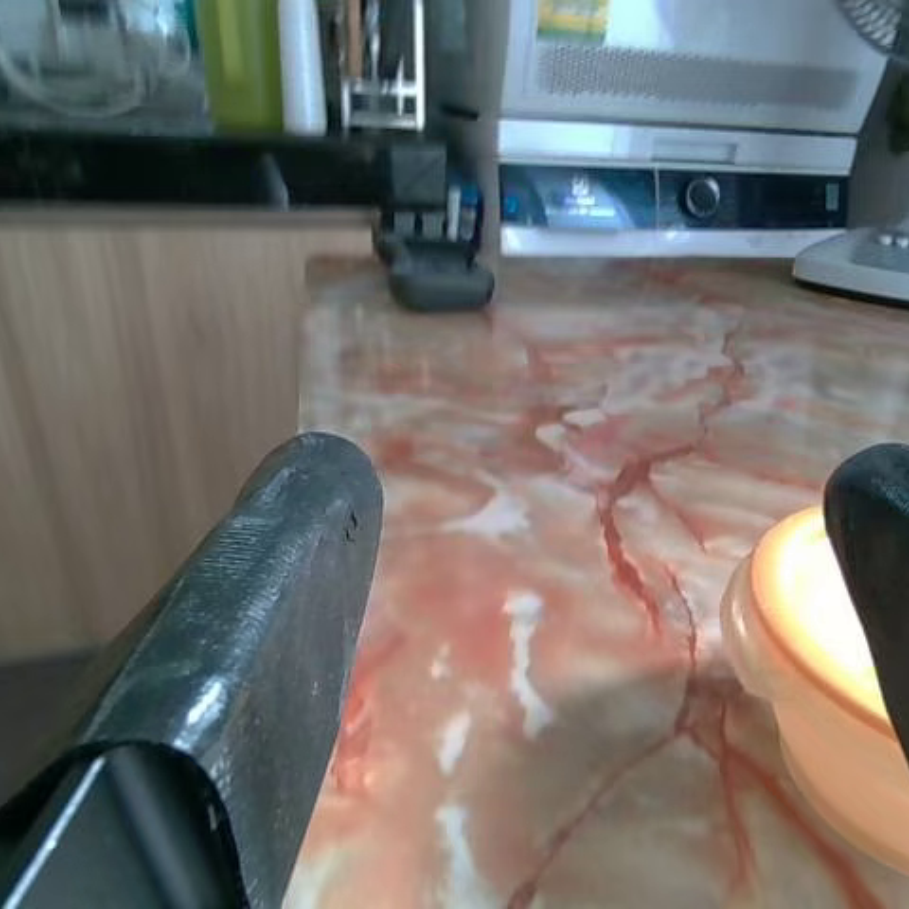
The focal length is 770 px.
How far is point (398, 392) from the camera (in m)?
0.461
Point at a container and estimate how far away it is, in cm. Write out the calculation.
Position in the image: (800, 605)
Edge pixels: (759, 544), (879, 859)
Size in the image = sqrt((879 - 759)**2 + (859 - 544)**2) = 337 px
Physical size ~ 8.6 cm
Distance = focal length * physical size / size in the image = 770 * 8.6 / 337 = 19.6 cm
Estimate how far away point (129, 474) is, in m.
0.987
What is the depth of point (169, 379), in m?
0.952
